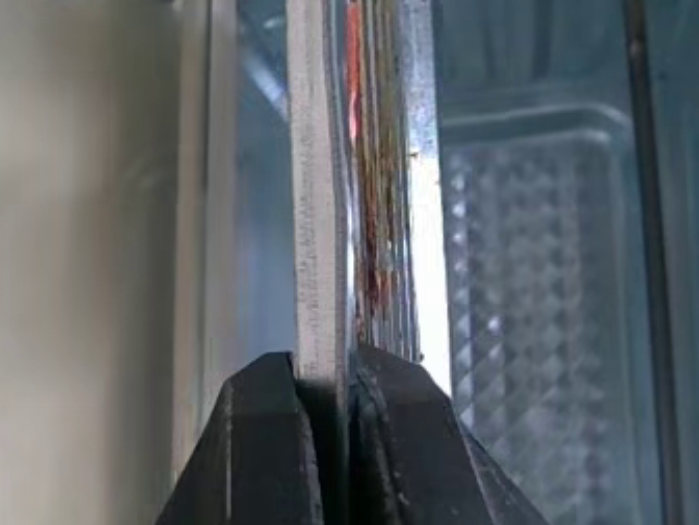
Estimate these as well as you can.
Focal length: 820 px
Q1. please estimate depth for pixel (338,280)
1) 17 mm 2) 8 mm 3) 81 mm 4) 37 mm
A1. 3

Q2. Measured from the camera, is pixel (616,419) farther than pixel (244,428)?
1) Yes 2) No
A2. 1

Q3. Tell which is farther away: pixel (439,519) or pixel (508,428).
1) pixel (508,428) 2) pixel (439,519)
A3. 1

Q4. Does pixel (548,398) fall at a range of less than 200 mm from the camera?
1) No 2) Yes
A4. 1

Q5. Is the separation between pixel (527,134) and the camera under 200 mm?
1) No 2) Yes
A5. 1

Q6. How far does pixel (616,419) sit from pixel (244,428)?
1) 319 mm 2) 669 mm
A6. 1

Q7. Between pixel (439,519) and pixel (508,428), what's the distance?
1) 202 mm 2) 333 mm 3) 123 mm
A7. 2

